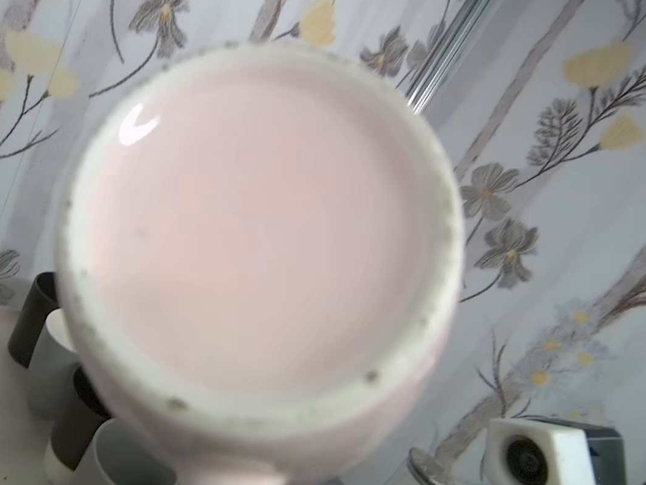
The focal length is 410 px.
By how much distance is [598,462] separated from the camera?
19.0 cm

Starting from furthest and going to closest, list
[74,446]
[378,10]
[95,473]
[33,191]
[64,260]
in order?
[378,10] → [33,191] → [74,446] → [95,473] → [64,260]

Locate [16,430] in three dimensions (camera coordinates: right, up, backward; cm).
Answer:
(-32.1, -18.5, -36.0)

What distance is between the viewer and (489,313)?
2.441 feet

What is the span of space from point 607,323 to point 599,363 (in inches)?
2.12

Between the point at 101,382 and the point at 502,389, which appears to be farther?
the point at 502,389

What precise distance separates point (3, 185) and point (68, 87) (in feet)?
0.479

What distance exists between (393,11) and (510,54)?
0.220 metres

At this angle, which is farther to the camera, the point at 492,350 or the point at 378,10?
the point at 378,10

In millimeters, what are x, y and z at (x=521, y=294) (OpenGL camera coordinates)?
(301, -82, -730)

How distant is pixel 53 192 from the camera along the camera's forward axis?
51.3 centimetres

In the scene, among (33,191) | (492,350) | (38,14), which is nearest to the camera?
(38,14)

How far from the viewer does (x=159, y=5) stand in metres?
0.521

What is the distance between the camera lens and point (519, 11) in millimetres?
862

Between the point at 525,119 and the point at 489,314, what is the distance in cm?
31.3

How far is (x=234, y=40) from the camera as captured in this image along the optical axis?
24.20 inches

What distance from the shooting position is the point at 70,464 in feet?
1.093

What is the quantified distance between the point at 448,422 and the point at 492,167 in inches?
16.38

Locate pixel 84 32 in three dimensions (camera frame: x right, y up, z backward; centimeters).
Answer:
(-29.0, 24.0, -47.0)

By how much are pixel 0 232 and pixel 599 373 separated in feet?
2.787

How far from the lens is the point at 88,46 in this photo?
480 millimetres

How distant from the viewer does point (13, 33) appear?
0.417m

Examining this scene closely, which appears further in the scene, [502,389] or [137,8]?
[502,389]
